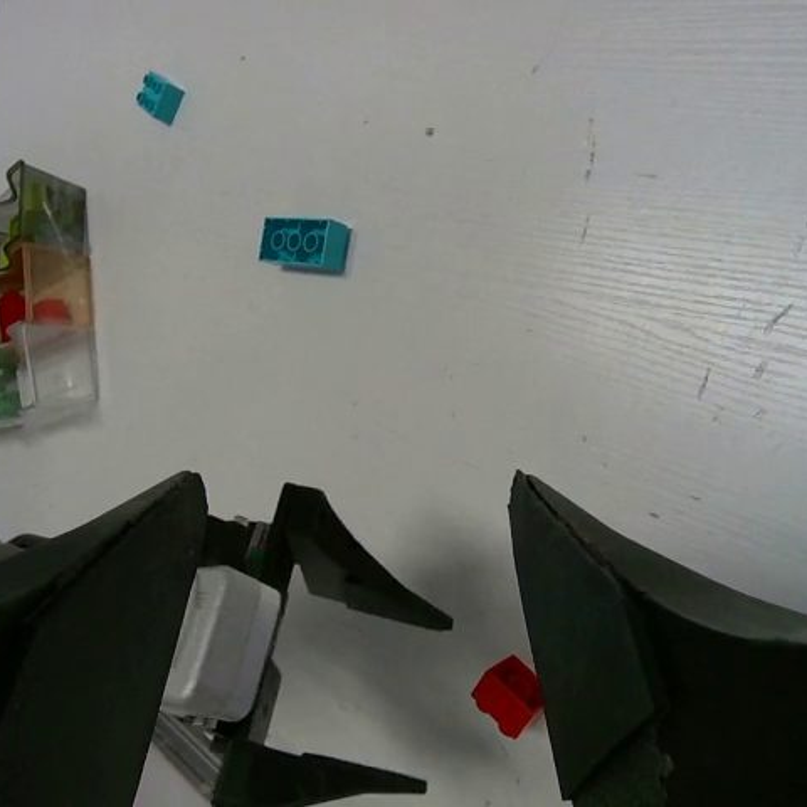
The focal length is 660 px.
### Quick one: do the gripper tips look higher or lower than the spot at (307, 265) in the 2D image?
Lower

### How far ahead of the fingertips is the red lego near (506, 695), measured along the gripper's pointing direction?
2.1 centimetres

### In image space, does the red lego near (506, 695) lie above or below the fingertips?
Below

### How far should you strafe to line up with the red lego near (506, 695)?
Right 6.9 centimetres

